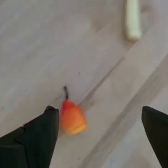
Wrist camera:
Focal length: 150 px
Determine the lateral and vertical displacement of the end effector required to align it with the small orange fruit located at (72, 118) in the gripper's frame.
Left: 24 mm; down: 27 mm
how far do the fingers have to go forward to get to the small orange fruit located at (72, 118)
34 mm
